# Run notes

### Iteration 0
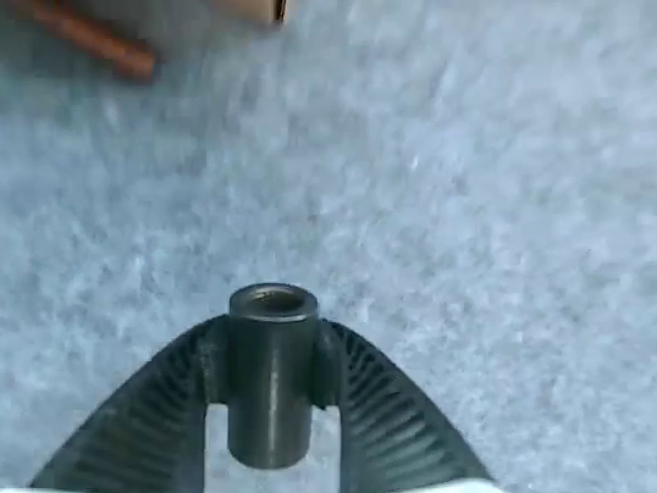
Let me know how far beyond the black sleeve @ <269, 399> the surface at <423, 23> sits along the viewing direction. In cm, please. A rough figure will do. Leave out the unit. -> 5

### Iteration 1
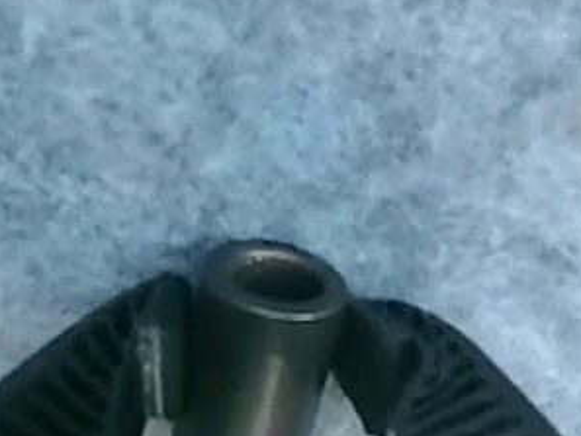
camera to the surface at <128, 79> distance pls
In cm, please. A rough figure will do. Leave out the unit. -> 10
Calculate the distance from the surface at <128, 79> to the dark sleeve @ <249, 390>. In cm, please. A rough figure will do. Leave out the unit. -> 4
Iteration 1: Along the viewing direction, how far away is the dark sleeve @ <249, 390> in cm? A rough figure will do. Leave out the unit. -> 11
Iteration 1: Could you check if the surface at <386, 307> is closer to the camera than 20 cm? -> yep
